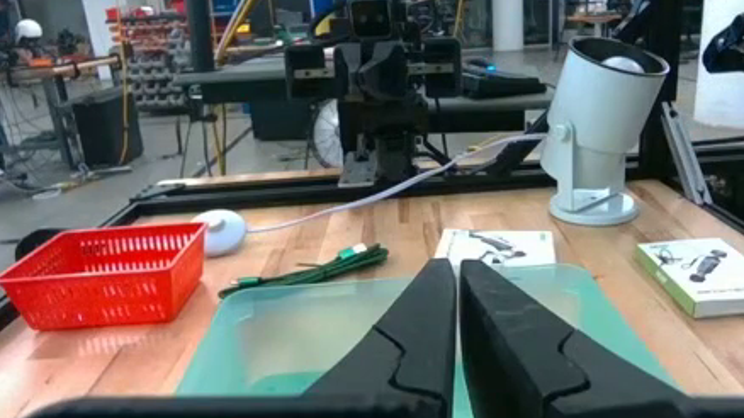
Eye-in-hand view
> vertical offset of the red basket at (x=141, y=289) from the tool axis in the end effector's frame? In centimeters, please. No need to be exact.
Down: 15 cm
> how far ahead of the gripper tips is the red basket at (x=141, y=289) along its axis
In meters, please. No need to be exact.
0.25 m
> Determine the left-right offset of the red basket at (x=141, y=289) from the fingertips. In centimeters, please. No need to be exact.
Left: 20 cm
